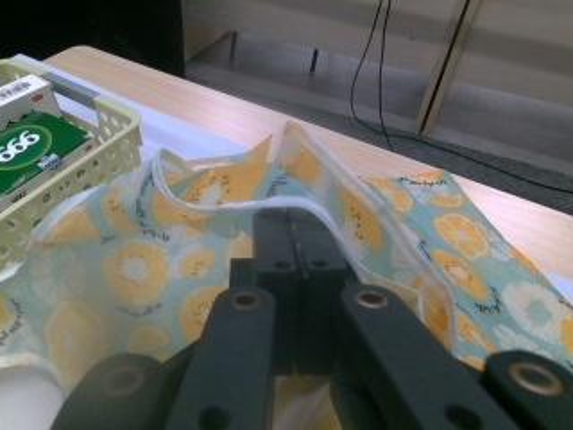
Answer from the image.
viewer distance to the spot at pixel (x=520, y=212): 396 mm
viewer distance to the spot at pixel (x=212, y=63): 1894 mm
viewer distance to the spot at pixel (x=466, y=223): 354 mm
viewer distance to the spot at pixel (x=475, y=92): 1737 mm
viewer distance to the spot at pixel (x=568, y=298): 319 mm
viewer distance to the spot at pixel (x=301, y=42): 1489 mm
